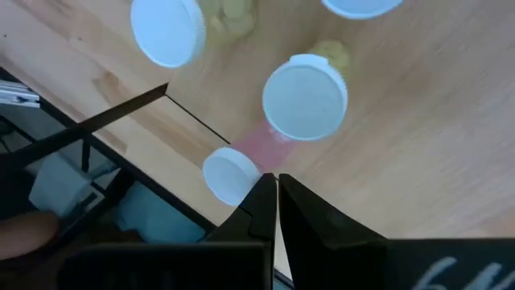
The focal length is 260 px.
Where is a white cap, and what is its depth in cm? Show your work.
Pixel: (304, 92)
Edges: (305, 54), (305, 140)
Size in pixels = 140 - 54 = 86 px
Physical size ~ 2.7 cm
Depth = focal length * physical size / size in pixels = 260 * 2.7 / 86 = 8.2 cm
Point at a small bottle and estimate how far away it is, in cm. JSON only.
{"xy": [179, 26], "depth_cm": 8.5}
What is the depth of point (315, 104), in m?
0.08
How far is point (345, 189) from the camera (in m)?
0.16
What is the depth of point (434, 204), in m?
0.15
